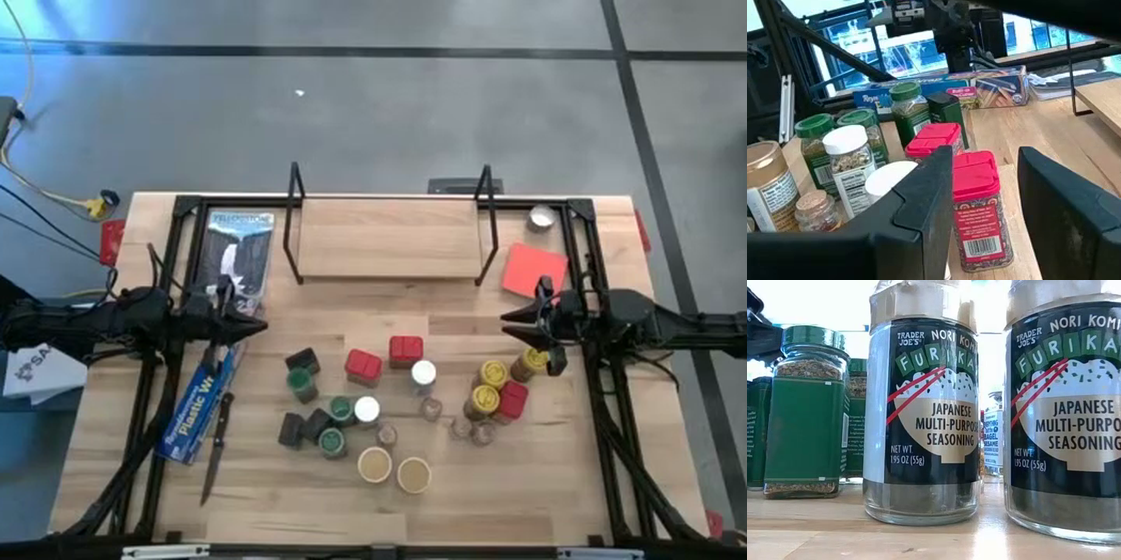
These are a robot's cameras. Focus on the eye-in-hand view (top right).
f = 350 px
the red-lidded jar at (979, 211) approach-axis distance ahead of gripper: 0.130 m
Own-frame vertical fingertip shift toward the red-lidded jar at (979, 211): down
